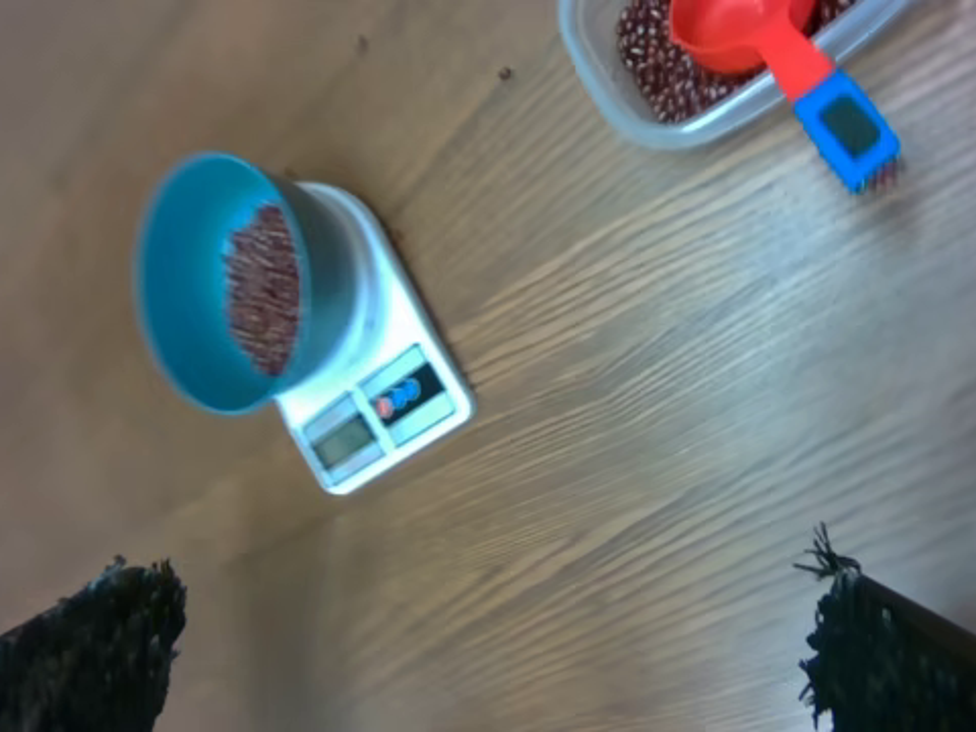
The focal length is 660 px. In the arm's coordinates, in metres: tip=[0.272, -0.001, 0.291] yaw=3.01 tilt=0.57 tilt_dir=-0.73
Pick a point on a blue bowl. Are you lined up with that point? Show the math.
Blue bowl: at (214, 192)
Spot straight below the gripper: (768, 369)
Error right in the image ≈ -0.358 m
Error up in the image ≈ 0.110 m
Image right, in the arm's axes = (cos(yaw), sin(yaw)) = (cos(3.01), sin(3.01)) = (-0.991, 0.131)
Image up, in the arm's axes = (-sin(yaw), cos(yaw)) = (-0.131, -0.991)
Move = error right * image right + error up * image up = -0.358 * (-0.991, 0.131) + 0.110 * (-0.131, -0.991) = (0.340, -0.156) m
Goal = tip + move = (0.272, -0.001) + (0.340, -0.156) = (0.612, -0.157) m
Distance to move = sqrt(0.340^2 + (-0.156)^2) = 0.374 m
Lined up (within 0.02 m)? 0.374 >= 0.02, so no
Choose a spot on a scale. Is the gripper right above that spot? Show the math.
Scale: at (381, 399)
Spot straight below the gripper: (768, 369)
Error right in the image ≈ -0.256 m
Error up in the image ≈ -0.036 m
Image right, in the arm's axes = (cos(yaw), sin(yaw)) = (cos(3.01), sin(3.01)) = (-0.991, 0.131)
Image up, in the arm's axes = (-sin(yaw), cos(yaw)) = (-0.131, -0.991)
Move = error right * image right + error up * image up = -0.256 * (-0.991, 0.131) + (-0.036) * (-0.131, -0.991) = (0.258, 0.002) m
Goal = tip + move = (0.272, -0.001) + (0.258, 0.002) = (0.530, 0.001) m
Distance to move = sqrt(0.258^2 + 0.002^2) = 0.258 m
Lined up (within 0.02 m)? 0.258 >= 0.02, so no
